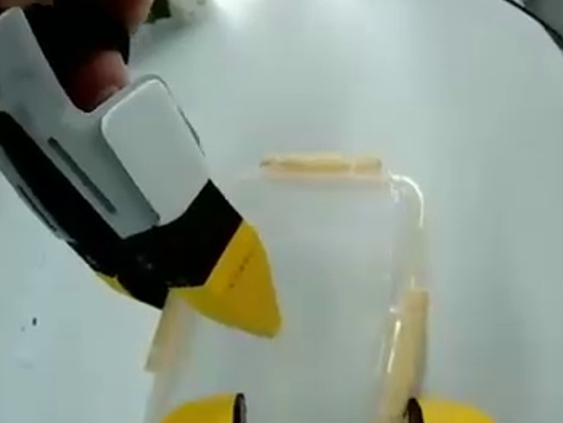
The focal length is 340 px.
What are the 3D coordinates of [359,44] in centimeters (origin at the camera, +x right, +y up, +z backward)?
(7.8, 18.1, -32.9)

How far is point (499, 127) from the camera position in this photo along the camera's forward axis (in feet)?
0.72

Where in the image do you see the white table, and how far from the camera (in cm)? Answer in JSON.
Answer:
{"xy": [509, 174], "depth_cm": 19.8}

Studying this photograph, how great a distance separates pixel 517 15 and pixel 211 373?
18.56 inches

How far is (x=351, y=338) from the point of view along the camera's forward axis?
18.8cm

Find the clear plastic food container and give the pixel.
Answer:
[312, 351]

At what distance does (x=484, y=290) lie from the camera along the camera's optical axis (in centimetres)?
17.0

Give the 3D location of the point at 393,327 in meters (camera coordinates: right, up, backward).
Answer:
(0.064, -0.066, -0.181)

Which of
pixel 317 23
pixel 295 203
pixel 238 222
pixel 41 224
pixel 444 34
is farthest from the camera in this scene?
pixel 41 224

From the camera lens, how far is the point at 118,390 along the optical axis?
23.1cm

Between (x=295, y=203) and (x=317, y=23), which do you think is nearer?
(x=295, y=203)

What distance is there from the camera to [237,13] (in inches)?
19.36

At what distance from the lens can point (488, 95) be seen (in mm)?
237

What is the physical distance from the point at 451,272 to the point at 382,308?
0.05 metres

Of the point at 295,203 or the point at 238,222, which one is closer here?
the point at 238,222

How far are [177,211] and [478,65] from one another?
305 millimetres

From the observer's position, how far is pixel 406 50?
300mm

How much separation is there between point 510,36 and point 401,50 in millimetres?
125

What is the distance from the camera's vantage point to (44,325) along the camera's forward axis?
0.31 m
